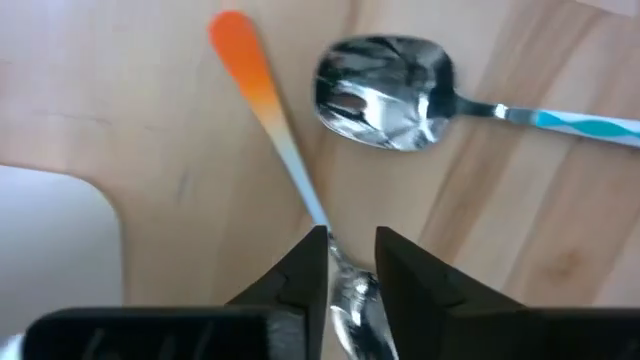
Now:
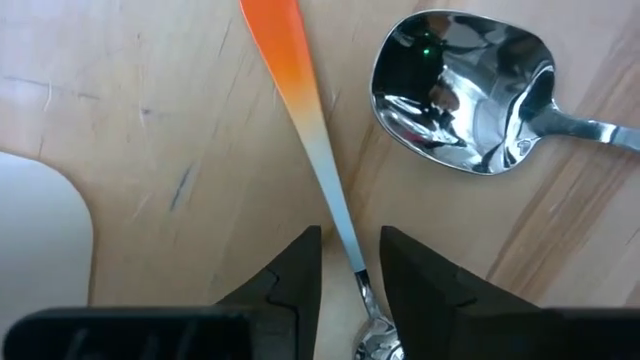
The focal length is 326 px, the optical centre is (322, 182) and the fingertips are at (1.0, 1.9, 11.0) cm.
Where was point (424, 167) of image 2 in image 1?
[365, 151]
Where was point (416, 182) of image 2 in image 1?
[362, 164]
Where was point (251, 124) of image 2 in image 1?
[231, 131]
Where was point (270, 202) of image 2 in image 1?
[254, 190]
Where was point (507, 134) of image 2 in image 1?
[421, 120]
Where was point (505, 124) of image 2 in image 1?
[417, 113]
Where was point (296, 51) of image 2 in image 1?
[257, 73]
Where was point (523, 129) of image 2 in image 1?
[432, 115]
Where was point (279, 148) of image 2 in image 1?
[255, 147]
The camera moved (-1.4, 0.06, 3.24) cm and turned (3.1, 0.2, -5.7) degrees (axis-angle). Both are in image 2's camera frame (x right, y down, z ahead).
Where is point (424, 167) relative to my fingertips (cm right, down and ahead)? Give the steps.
Match in image 1: (365, 151)
Lens distortion: small
Corrected for the turn = (365, 151) rotated by (-3.1, -0.2, 5.7) degrees = (366, 173)
Disparity in x = 366 - 424 = -58 px
Pixels from centre = 366 - 322 = 44 px
Depth = (focal length * move right - pixels from centre * move ahead) / disparity = (326 * (-1.4) - 44 * 3.24) / (-58) = (-456.4 - 142.56) / (-58) = -598.96 / (-58) = 10.3 cm
Right of the camera = (x - centre x) * depth / focal length = (424 - 322) * 10.3 / 326 = 3.2 cm
Down from the camera = (y - centre y) * depth / focal length = (167 - 182) * 10.3 / 326 = -0.5 cm
From the fingertips = (right, down, depth) - fingertips = (3.2, -0.5, 10.3) - (1.0, 1.9, 11.0) = (2.2, -2.4, -0.7) cm
Between the fingers? no
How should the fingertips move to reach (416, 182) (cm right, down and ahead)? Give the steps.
Match in image 1: (362, 164)
Lens distortion: small
Corrected for the turn = (362, 164) rotated by (-3.1, -0.2, 5.7) degrees = (362, 186)
Disparity in x = 362 - 416 = -54 px
Pixels from centre = 362 - 322 = 40 px
Depth = (focal length * move right - pixels from centre * move ahead) / disparity = (326 * (-1.4) - 40 * 3.24) / (-54) = (-456.4 - 129.6) / (-54) = -586 / (-54) = 10.9 cm
Right of the camera = (x - centre x) * depth / focal length = (416 - 322) * 10.9 / 326 = 3.1 cm
Down from the camera = (y - centre y) * depth / focal length = (182 - 182) * 10.9 / 326 = 0.0 cm
From the fingertips = (right, down, depth) - fingertips = (3.1, 0.0, 10.9) - (1.0, 1.9, 11.0) = (2.1, -1.9, -0.1) cm
Between the fingers? no
